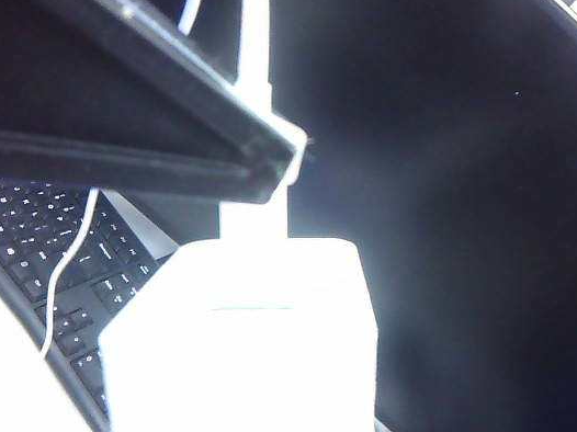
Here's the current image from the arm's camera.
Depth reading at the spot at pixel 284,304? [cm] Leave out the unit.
7.0
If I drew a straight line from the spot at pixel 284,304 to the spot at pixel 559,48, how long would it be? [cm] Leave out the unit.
28.3
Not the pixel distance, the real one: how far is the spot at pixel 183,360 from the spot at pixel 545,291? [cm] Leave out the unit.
34.9
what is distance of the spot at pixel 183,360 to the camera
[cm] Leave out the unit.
6.6
